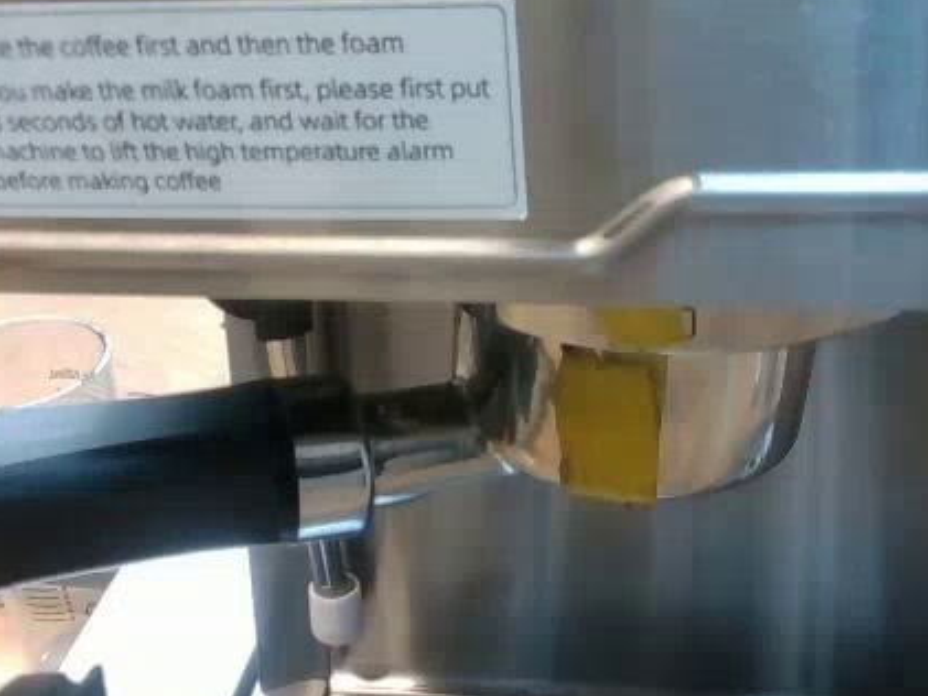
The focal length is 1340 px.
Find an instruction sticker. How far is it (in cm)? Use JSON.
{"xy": [206, 109], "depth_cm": 15.0}
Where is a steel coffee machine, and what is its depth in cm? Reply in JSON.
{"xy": [657, 120], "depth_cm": 14.5}
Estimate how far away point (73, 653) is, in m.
0.367
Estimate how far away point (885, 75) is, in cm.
13.9
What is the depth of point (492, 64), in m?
0.143
